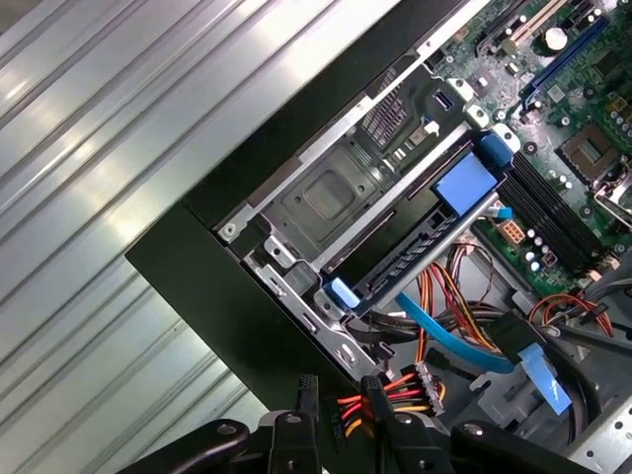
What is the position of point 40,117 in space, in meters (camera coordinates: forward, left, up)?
(0.342, 0.244, 0.111)

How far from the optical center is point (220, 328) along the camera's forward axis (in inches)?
6.89

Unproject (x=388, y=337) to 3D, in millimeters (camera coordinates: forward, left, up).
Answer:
(282, -52, -69)

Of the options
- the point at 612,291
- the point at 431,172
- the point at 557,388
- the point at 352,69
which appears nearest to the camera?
the point at 557,388

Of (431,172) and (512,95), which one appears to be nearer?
(431,172)

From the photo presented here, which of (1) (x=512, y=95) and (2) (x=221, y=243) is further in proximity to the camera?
(1) (x=512, y=95)

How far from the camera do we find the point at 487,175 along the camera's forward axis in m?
0.20

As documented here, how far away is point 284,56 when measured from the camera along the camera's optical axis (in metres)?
0.35

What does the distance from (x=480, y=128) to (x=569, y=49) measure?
234 millimetres

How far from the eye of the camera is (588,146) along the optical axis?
34.5 centimetres

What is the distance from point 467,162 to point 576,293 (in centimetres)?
22.1

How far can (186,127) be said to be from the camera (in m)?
0.35

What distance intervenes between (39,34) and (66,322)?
10.13 inches

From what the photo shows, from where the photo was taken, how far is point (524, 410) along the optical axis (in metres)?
0.34

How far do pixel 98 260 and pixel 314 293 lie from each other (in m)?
0.25

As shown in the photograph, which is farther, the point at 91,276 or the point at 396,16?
the point at 91,276

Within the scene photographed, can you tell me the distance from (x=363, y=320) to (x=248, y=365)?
0.13m

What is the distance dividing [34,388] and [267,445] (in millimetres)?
345

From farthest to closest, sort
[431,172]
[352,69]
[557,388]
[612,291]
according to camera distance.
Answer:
[612,291] > [431,172] > [352,69] > [557,388]

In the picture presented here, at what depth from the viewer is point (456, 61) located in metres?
0.34

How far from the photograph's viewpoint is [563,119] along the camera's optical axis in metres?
0.34

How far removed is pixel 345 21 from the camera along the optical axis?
357 mm

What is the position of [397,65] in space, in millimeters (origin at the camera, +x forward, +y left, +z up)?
(184, -39, 84)
